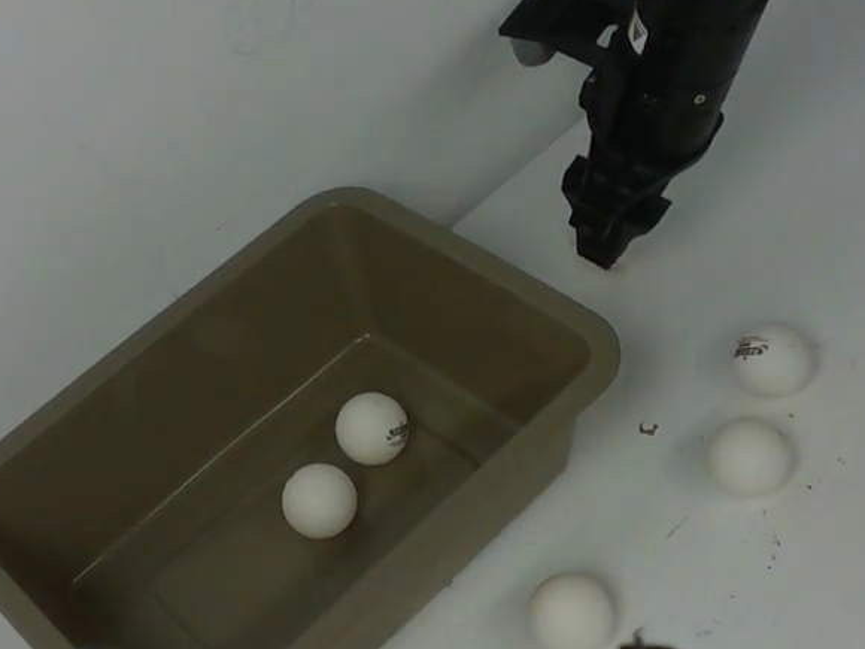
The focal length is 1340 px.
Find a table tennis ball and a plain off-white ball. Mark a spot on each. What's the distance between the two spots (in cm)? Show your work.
Table tennis ball: pixel (316, 494), depth ≈ 69.9 cm
Plain off-white ball: pixel (747, 457), depth ≈ 65.5 cm
Gap across the image ≈ 21.1 cm
Depth gap = 69.9 - 65.5 = 4.4 cm
Distance = √(gap across the image² + depth gap²) = √(21.1² + 4.4²) = 21.6 cm
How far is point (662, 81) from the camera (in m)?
0.641
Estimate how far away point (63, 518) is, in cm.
72.5
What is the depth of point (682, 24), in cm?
61.0
